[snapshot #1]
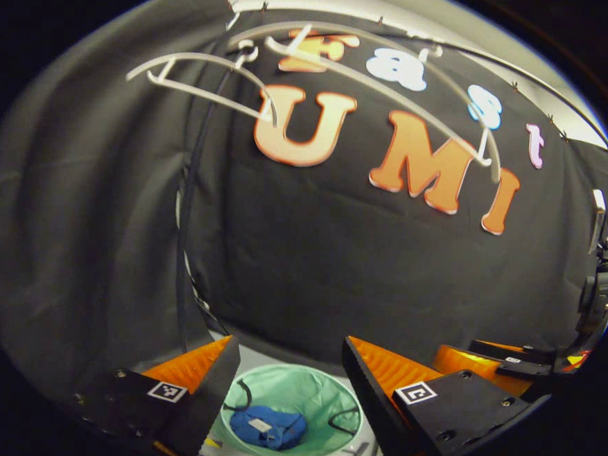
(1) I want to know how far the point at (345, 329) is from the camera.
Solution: Roughly 24.1 inches from the viewpoint.
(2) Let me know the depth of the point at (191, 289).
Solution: The camera is 20.3 inches from the point at (191, 289).
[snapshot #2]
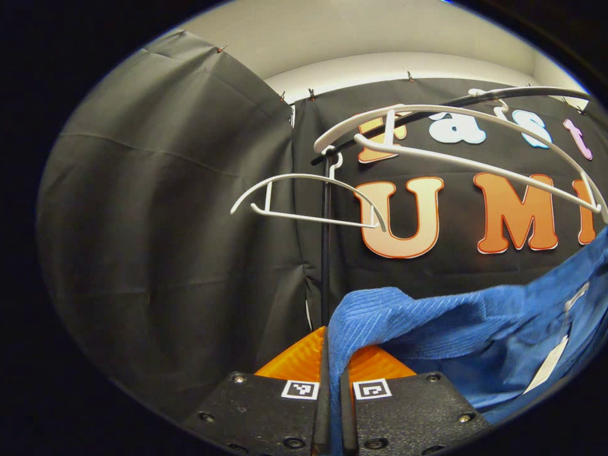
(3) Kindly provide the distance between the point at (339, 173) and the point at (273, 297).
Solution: Best guess: 24.5 inches.
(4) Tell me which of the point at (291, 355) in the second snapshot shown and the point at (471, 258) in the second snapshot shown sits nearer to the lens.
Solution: The point at (291, 355) in the second snapshot shown, it seems.
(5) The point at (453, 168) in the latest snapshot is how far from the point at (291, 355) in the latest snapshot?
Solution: ~28.7 inches
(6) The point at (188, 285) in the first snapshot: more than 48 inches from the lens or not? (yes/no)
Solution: no
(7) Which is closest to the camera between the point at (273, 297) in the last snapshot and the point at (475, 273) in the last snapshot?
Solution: The point at (475, 273) in the last snapshot, I think.
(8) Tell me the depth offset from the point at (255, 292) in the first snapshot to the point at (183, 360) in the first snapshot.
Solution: Close to -21.6 inches.
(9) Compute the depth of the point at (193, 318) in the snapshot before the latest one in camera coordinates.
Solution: Roughly 20.5 inches from the viewpoint.
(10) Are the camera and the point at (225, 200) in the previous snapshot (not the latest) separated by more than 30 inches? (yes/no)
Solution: no
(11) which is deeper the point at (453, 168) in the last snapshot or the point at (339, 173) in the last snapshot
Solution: My answer is the point at (339, 173) in the last snapshot.
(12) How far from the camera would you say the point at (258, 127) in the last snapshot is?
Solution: The point at (258, 127) in the last snapshot sits about 30.4 inches away.
